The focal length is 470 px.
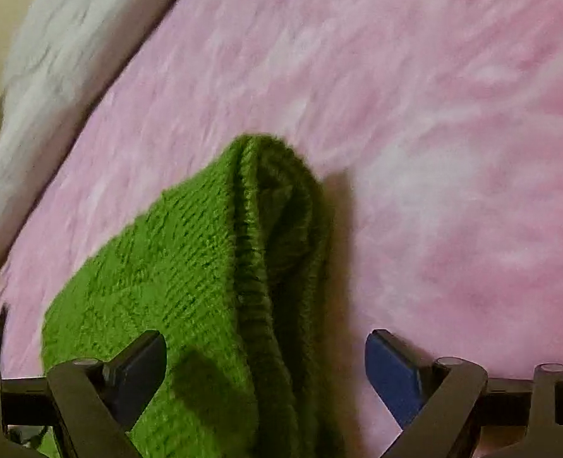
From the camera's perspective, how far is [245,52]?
395mm

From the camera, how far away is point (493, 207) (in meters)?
0.140

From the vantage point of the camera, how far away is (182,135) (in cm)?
44.6

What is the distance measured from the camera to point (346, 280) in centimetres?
18.0

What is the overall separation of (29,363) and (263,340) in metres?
0.577

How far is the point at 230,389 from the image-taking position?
13.2cm

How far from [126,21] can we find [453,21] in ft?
2.336

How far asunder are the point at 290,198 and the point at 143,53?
66.4 centimetres

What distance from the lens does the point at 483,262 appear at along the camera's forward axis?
0.445 ft

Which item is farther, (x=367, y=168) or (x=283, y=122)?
(x=283, y=122)

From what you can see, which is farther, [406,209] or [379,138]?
[379,138]

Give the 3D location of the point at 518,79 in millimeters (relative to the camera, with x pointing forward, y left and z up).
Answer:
(148, -85, 53)

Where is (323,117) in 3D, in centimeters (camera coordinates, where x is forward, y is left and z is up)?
(24.5, -2.2, 5.9)

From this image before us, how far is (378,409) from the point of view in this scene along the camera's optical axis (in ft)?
0.453

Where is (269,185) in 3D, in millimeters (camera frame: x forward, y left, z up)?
(179, 5, 16)

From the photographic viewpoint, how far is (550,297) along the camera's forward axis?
0.112 m

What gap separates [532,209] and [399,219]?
5.5 cm

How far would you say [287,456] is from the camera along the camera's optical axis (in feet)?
0.419

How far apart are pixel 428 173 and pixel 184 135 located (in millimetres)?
317

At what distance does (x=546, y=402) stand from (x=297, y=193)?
0.126m

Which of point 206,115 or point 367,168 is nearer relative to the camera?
point 367,168

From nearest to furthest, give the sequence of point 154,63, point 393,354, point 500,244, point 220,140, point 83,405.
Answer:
point 83,405, point 393,354, point 500,244, point 220,140, point 154,63

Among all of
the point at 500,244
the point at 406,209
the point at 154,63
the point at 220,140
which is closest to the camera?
the point at 500,244
